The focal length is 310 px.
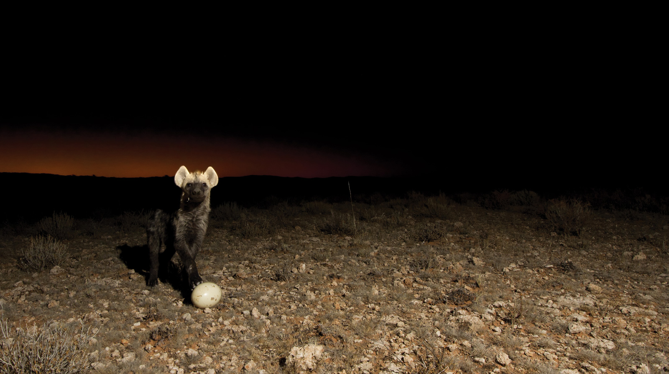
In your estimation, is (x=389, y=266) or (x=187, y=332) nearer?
(x=187, y=332)

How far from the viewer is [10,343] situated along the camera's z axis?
10.1ft

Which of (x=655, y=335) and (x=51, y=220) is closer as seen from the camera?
(x=655, y=335)

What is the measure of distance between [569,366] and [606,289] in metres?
2.70

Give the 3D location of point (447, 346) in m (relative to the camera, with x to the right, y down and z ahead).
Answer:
(1.23, 1.75, 3.38)

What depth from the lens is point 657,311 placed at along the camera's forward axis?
4160 mm

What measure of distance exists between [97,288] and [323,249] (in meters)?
4.14

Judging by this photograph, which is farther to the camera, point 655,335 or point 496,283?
point 496,283

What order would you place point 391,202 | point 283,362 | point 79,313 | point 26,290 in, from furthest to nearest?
1. point 391,202
2. point 26,290
3. point 79,313
4. point 283,362

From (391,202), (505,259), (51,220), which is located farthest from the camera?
(391,202)

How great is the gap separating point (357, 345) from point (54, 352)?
2782 millimetres

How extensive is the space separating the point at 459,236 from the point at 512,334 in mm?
4781

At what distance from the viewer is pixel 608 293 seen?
4.75 m

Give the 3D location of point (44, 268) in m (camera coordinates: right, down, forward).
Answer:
(-5.27, 1.48, 5.62)

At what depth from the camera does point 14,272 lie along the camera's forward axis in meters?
5.54

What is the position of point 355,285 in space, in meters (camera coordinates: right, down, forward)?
(0.35, 1.61, 5.07)

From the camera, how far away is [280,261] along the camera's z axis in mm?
6297

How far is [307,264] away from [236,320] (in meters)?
2.23

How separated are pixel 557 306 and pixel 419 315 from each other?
2.00 meters

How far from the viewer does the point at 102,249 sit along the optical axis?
6988 millimetres

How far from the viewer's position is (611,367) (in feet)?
9.96

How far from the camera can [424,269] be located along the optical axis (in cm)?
578

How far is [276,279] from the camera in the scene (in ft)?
17.6
